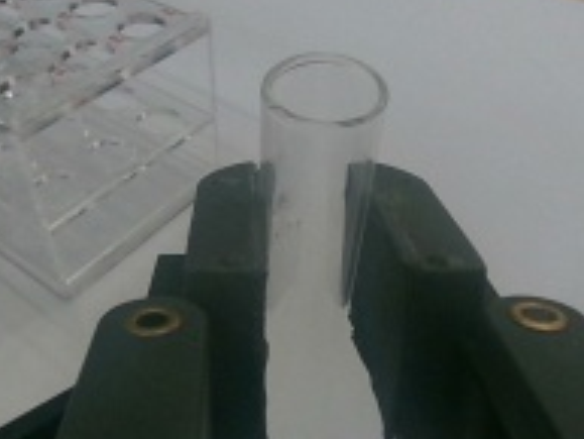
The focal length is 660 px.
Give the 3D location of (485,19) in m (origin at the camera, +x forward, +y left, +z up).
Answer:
(0.371, -0.107, 0.111)

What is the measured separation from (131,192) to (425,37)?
187 mm

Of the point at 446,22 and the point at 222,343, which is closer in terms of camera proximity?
the point at 222,343

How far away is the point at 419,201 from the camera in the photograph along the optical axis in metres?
0.091

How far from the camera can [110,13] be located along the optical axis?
0.730ft

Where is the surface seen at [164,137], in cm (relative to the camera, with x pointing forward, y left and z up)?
(23.9, 4.7, 3.0)

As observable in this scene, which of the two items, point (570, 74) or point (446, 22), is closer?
point (570, 74)

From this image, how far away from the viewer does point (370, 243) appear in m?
0.090

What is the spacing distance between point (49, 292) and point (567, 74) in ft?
0.872

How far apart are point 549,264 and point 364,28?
6.93 inches

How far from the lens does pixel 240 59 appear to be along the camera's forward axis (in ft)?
1.094

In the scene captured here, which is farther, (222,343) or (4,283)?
(4,283)

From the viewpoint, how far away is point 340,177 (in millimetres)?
80

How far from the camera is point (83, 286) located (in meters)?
0.224

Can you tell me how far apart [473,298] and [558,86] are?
11.09 inches

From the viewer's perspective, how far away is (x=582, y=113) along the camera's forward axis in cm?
31.1

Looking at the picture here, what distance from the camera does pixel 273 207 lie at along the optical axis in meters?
0.084
